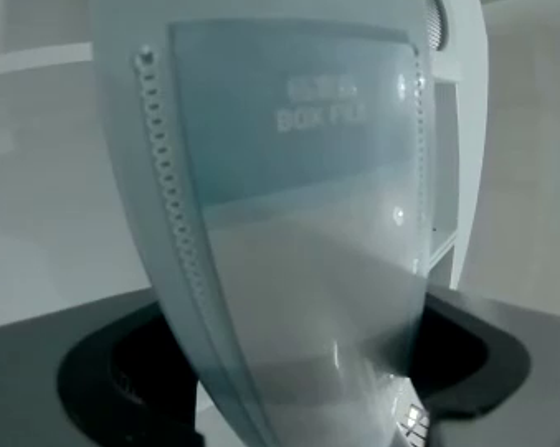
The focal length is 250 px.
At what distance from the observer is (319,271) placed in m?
0.070

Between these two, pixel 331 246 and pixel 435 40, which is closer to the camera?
pixel 331 246

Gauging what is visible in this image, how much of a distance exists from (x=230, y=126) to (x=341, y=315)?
6.4 cm

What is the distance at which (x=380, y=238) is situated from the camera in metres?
0.072

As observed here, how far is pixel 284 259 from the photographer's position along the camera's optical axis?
0.066 metres

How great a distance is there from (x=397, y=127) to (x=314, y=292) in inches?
2.09

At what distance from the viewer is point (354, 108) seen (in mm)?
58

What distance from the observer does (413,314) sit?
8.7 centimetres

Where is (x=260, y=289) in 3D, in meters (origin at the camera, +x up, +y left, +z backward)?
(-0.017, 0.005, -0.067)

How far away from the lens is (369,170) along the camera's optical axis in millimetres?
64

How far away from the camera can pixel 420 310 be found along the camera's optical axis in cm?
8.8

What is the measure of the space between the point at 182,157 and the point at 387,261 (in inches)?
2.59

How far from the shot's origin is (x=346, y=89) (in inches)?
2.18

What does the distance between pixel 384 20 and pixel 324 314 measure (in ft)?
0.292

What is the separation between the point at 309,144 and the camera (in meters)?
0.057

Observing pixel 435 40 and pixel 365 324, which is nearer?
pixel 365 324

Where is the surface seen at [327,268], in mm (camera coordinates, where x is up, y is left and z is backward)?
(-13, -13, -70)

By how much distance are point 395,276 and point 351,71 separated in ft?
0.214

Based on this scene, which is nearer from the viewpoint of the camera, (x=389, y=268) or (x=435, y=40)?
(x=389, y=268)

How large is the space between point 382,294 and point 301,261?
0.033 metres

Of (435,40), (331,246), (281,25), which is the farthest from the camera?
(435,40)

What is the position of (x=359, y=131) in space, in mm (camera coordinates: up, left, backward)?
(24, -21, -60)

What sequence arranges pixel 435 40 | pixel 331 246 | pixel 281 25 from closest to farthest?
pixel 281 25 < pixel 331 246 < pixel 435 40
